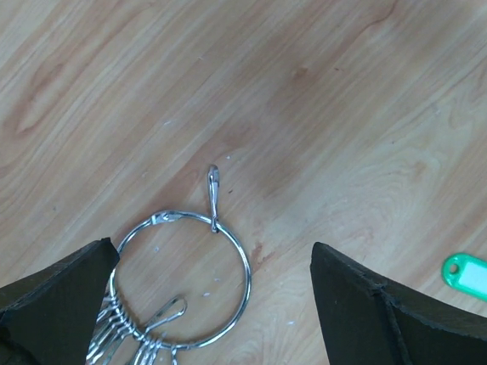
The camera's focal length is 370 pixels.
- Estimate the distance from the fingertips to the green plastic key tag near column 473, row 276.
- Roughly 17.4 centimetres.
